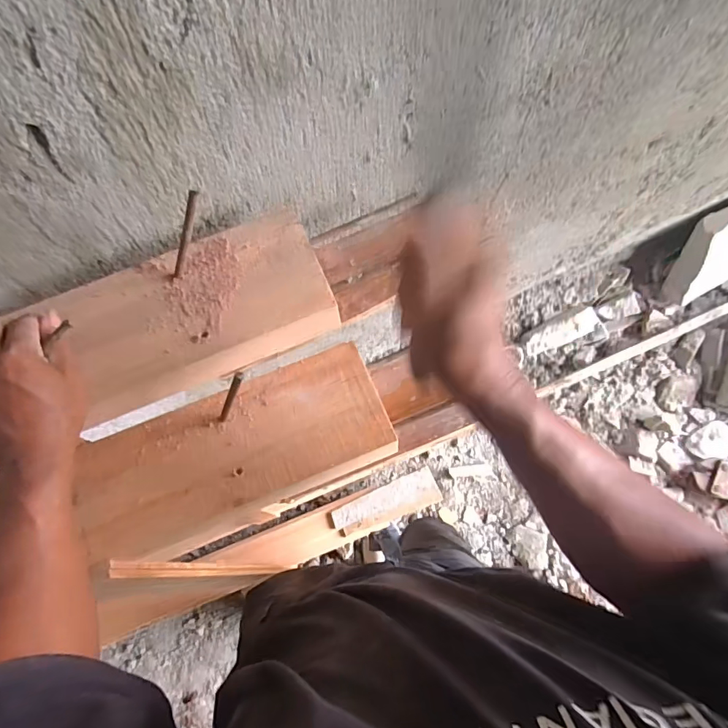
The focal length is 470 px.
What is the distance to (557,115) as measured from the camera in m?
0.58

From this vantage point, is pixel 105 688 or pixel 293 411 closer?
pixel 105 688

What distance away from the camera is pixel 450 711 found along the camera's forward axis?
207 millimetres

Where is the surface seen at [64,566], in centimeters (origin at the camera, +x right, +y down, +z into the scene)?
(-21.6, 14.8, 32.1)

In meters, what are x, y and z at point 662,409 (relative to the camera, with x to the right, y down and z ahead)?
(0.834, 0.141, 1.323)

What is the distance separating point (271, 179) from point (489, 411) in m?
0.31

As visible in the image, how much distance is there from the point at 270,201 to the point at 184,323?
15.7cm

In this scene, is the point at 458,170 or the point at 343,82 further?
the point at 458,170

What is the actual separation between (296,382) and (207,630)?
1077mm

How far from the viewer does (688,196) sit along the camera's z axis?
1.14m

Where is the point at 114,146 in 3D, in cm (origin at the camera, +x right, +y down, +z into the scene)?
(-17.7, -14.8, 36.2)

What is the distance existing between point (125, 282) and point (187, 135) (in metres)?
0.14

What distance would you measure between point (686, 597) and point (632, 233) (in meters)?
1.16

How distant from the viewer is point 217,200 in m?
0.46

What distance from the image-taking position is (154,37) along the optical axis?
312 mm

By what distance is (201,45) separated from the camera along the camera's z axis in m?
0.33

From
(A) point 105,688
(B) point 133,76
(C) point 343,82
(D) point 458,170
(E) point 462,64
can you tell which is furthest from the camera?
(D) point 458,170

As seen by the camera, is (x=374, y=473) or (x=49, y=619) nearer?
(x=49, y=619)

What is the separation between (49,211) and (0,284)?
0.340 feet

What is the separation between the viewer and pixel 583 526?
0.29 metres

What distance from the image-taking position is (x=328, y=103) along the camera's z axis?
41.7 cm

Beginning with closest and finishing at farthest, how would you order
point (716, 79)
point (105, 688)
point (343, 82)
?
point (105, 688) → point (343, 82) → point (716, 79)

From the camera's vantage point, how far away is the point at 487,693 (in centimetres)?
20.3
